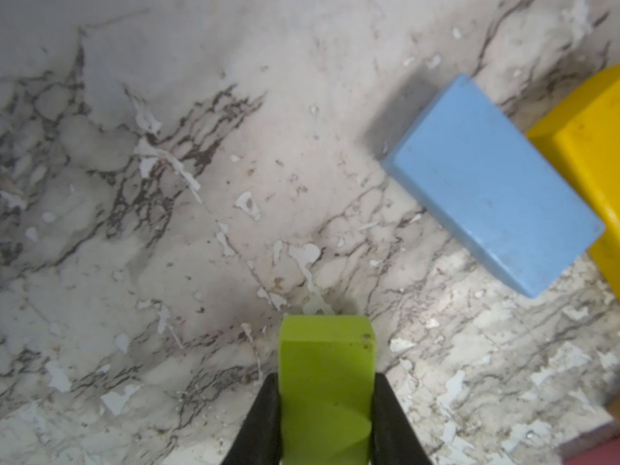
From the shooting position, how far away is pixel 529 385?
99 mm

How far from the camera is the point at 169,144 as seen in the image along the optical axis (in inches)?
3.52

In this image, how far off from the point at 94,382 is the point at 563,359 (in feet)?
0.609

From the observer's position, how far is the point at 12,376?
107 mm

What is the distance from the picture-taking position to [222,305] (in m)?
0.099

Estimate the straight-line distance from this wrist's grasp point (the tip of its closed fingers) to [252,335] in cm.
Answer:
3.0

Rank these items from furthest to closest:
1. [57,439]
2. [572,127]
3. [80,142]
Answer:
[57,439], [80,142], [572,127]

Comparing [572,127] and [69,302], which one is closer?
[572,127]

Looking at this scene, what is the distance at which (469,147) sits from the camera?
0.231 feet

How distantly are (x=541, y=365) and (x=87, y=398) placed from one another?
182 mm

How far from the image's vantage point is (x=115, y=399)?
0.108m

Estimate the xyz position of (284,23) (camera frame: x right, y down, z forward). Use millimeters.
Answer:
(-8, -60, 81)

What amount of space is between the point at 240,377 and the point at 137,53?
0.112m

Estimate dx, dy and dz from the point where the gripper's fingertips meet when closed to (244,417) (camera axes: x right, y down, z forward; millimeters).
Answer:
(-31, 19, 12)

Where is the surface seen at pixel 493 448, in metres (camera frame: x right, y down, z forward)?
(0.078, 0.086, 0.105)

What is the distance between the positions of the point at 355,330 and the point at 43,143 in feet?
0.385

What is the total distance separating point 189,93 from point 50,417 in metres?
0.134

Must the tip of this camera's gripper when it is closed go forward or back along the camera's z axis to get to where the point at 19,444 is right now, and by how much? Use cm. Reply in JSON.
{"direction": "forward", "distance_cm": 1.8}

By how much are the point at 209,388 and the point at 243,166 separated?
8.3 cm

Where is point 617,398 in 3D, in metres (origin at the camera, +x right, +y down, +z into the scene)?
(0.123, 0.062, 0.098)

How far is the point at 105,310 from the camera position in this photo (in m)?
0.101

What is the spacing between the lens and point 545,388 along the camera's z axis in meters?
0.099

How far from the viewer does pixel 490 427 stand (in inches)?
4.07

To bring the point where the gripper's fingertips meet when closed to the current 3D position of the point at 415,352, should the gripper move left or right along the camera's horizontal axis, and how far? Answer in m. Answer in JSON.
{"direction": "right", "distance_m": 0.037}

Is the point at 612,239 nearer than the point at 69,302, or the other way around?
the point at 612,239

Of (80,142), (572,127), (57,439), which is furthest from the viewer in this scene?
(57,439)
